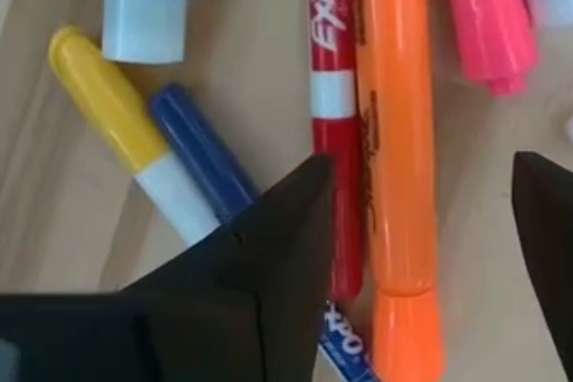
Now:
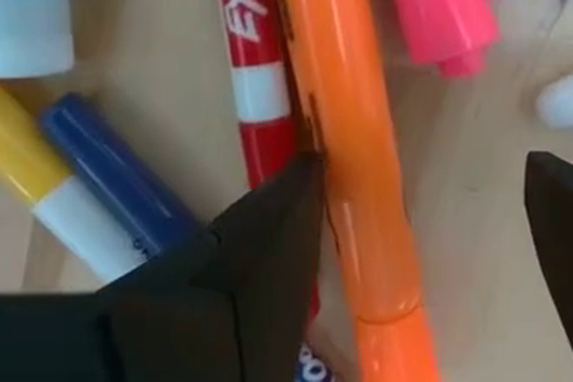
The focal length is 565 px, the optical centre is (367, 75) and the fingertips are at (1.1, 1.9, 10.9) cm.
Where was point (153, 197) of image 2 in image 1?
[232, 174]
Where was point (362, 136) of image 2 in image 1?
[408, 137]
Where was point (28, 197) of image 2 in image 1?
[133, 164]
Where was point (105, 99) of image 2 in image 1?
[201, 90]
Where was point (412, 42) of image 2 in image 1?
[466, 63]
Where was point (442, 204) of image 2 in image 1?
[477, 205]
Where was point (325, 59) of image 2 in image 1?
[387, 70]
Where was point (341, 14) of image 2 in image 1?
[404, 34]
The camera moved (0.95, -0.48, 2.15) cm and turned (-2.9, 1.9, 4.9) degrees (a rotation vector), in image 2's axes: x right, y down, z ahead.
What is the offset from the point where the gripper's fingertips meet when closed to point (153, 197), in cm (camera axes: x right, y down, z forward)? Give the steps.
Match in image 1: (232, 174)
Lens distortion: small
Without the rotation = (232, 174) rotated by (2.9, -1.9, -4.9) degrees = (221, 157)
Parallax in x = 221 - 153 = 68 px
Pixels from centre = 221 - 367 = -146 px
Depth = (focal length × move right - pixels from centre × move ahead) / parallax = (565 × 0.95 - (-146) × 2.15) / 68 = (536.75 - (-313.9)) / 68 = 850.65 / 68 = 12.5 cm
Right of the camera = (x - centre x) × depth / focal length = (153 - 367) × 12.5 / 565 = -4.7 cm
Down from the camera = (y - centre y) × depth / focal length = (197 - 75) × 12.5 / 565 = 2.7 cm
Offset = (right, down, depth) - fingertips = (-4.7, 2.7, 12.5) - (1.1, 1.9, 10.9) = (-5.8, 0.8, 1.6) cm
Would closing now pinch that exact spot? no
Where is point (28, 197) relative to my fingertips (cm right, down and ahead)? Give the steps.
Match in image 1: (133, 164)
Lens distortion: small
Without the rotation = (133, 164) rotated by (2.9, -1.9, -4.9) degrees = (120, 157)
Parallax in x = 120 - 28 = 92 px
Pixels from centre = 120 - 367 = -247 px
Depth = (focal length × move right - pixels from centre × move ahead) / parallax = (565 × 0.95 - (-247) × 2.15) / 92 = (536.75 - (-531.05)) / 92 = 1067.8 / 92 = 11.6 cm
Right of the camera = (x - centre x) × depth / focal length = (28 - 367) × 11.6 / 565 = -7.0 cm
Down from the camera = (y - centre y) × depth / focal length = (197 - 75) × 11.6 / 565 = 2.5 cm
Offset = (right, down, depth) - fingertips = (-7.0, 2.5, 11.6) - (1.1, 1.9, 10.9) = (-8.1, 0.6, 0.7) cm
Would closing now pinch that exact spot? no
